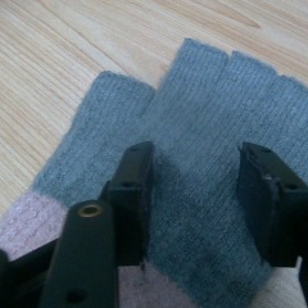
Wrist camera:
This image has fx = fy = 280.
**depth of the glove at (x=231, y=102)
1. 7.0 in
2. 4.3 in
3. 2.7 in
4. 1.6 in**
2.

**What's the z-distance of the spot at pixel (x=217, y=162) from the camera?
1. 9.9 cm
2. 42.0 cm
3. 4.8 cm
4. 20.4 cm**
1.

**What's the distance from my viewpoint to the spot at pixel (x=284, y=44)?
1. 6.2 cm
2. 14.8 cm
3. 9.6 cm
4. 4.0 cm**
2.

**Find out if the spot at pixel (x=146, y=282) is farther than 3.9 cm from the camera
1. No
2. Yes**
2.

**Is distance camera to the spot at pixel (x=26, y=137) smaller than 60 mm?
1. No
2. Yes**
1.

